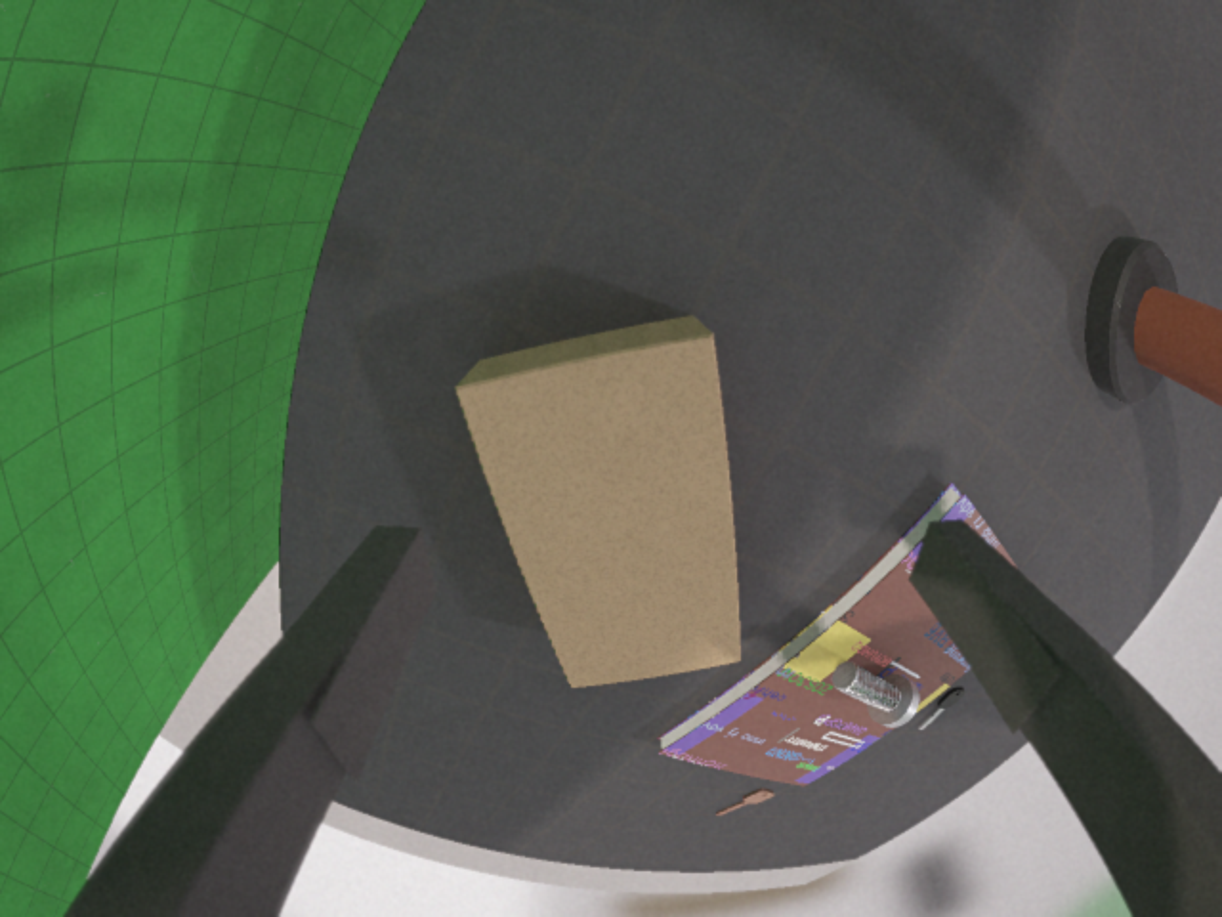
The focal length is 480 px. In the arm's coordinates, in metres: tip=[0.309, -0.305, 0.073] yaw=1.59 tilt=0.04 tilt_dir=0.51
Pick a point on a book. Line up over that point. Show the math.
Book: at (795, 681)
Going straight down, the gripper lands at: (658, 431)
Error right in the image ≈ 0.085 m
Error up in the image ≈ -0.152 m
Image right, in the arm's axes = (cos(yaw), sin(yaw)) = (cos(1.59), sin(1.59)) = (-0.019, 1.000)
Image up, in the arm's axes = (-sin(yaw), cos(yaw)) = (-1.000, -0.019)
Move = error right · image right + error up · image up = 0.085 · (-0.019, 1.000) + (-0.152) · (-1.000, -0.019) = (0.150, 0.088) m
New position = tip + move = (0.309, -0.305) + (0.150, 0.088) = (0.459, -0.217) m
Distance to move = √(0.150² + 0.088²) = 0.174 m
Already lined up (within 0.02 m)? 0.174 ≥ 0.02, so no
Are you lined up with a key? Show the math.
Key: at (944, 702)
Going straight down, the gripper lands at: (658, 431)
Error right in the image ≈ 0.239 m
Error up in the image ≈ -0.230 m
Image right, in the arm's axes = (cos(yaw), sin(yaw)) = (cos(1.59), sin(1.59)) = (-0.019, 1.000)
Image up, in the arm's axes = (-sin(yaw), cos(yaw)) = (-1.000, -0.019)
Move = error right · image right + error up · image up = 0.239 · (-0.019, 1.000) + (-0.230) · (-1.000, -0.019) = (0.225, 0.243) m
New position = tip + move = (0.309, -0.305) + (0.225, 0.243) = (0.534, -0.062) m
Distance to move = √(0.225² + 0.243²) = 0.331 m
Lined up (within 0.02 m)? 0.331 ≥ 0.02, so no
